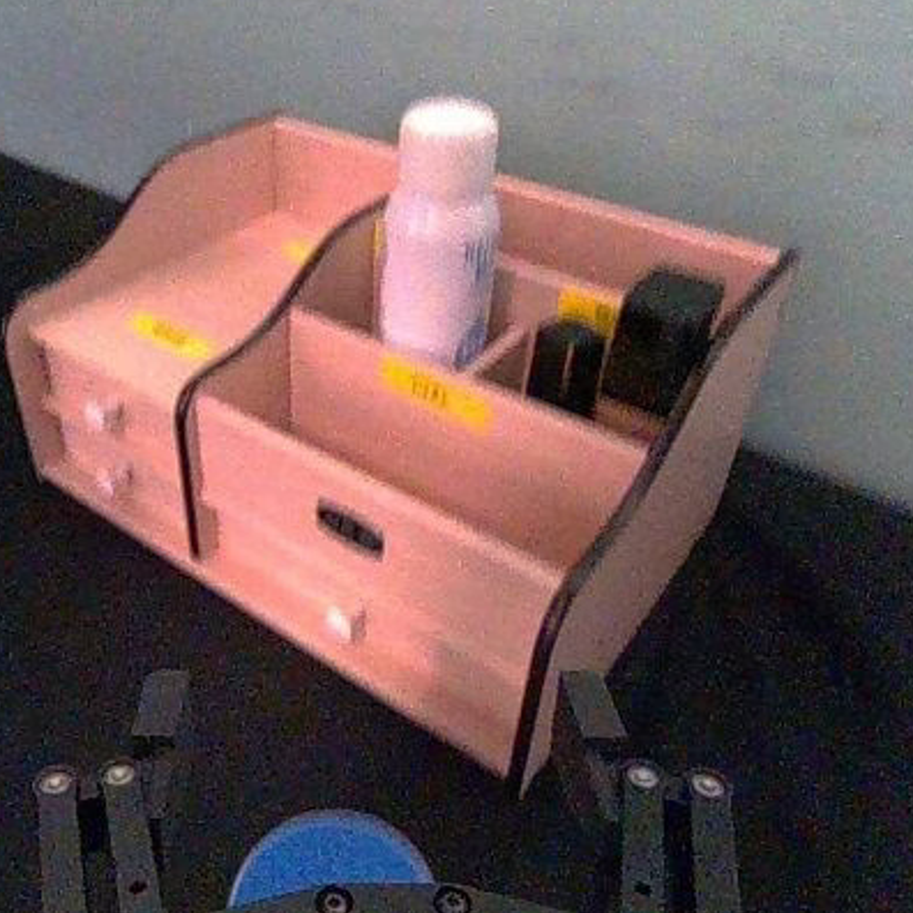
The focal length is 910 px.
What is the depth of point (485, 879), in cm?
29.0
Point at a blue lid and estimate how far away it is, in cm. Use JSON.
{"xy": [330, 856], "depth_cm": 24.4}
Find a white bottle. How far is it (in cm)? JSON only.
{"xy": [443, 227], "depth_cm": 32.8}
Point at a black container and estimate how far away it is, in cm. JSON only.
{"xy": [669, 337], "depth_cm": 29.9}
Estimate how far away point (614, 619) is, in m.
0.327
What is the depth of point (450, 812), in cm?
30.9
